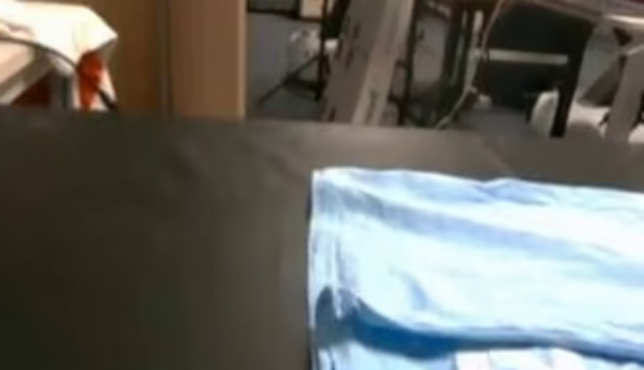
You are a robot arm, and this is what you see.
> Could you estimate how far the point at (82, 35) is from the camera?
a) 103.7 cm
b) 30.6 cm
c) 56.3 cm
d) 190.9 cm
a
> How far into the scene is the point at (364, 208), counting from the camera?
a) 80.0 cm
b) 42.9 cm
b
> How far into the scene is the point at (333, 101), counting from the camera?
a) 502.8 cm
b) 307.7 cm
b
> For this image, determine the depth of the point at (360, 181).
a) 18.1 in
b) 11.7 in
a
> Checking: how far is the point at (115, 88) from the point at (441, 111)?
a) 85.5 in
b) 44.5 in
b
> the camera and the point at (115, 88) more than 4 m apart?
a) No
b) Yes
a
